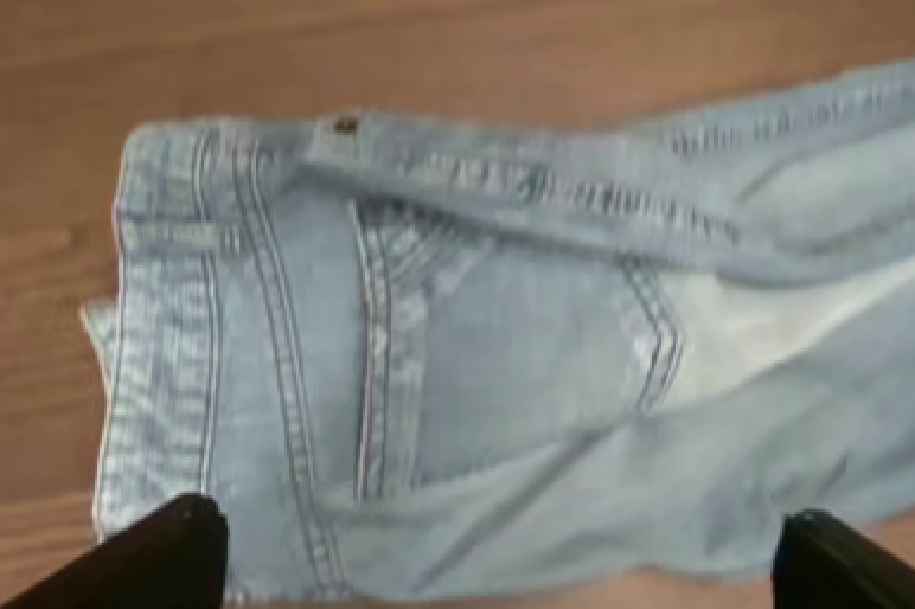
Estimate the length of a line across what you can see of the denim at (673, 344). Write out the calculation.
Actual size ≈ 21.7 cm
Edges: (649, 119), (698, 573)
Size in pixels = √((698 - 649)² + (573 - 119)²) = 457 px
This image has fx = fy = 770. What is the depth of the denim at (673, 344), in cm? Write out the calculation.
Depth = focal length × actual size / size in pixels = 770 × 21.7 / 457 = 36.6 cm
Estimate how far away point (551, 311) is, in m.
0.35
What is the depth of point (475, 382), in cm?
35.0
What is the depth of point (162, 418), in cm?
32.7
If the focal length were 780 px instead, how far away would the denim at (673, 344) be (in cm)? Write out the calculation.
Depth = focal length × actual size / size in pixels = 780 × 21.7 / 457 = 37.0 cm
